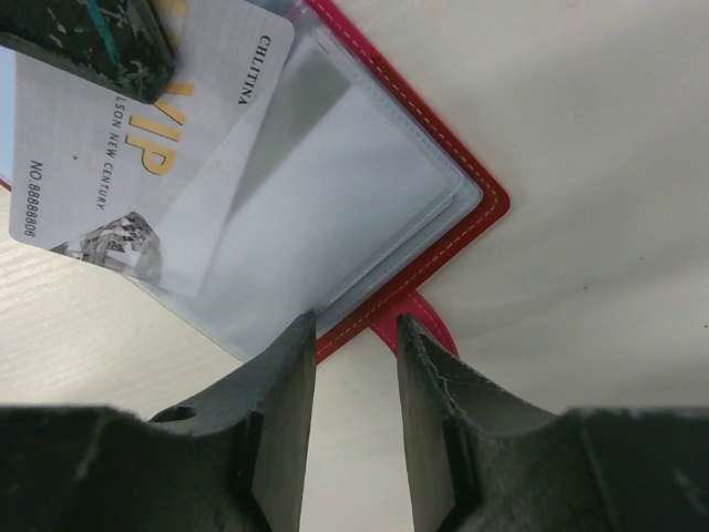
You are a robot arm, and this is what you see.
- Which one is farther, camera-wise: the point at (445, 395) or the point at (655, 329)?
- In terms of distance to the camera, between the point at (445, 395) and the point at (655, 329) the larger belongs to the point at (655, 329).
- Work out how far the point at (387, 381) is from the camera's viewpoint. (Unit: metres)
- From the lens, the point at (387, 381) is about 0.18 m away.
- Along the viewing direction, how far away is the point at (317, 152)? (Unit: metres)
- The distance between the lens and the point at (317, 152) is 0.13 m.
